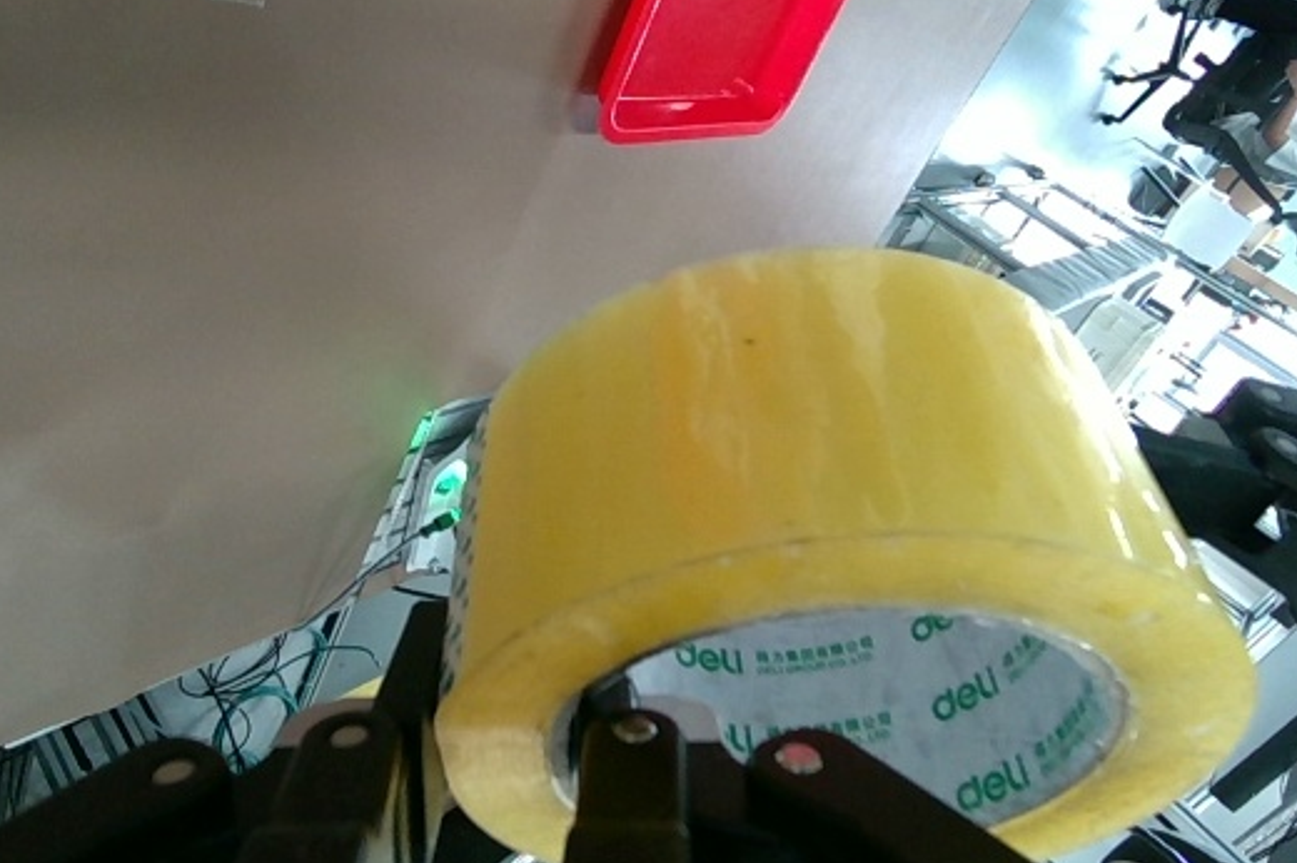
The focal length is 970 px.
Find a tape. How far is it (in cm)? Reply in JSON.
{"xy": [834, 490], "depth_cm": 10.7}
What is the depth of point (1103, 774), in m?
0.138
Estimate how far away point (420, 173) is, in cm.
67.5
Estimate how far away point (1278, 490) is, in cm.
35.7
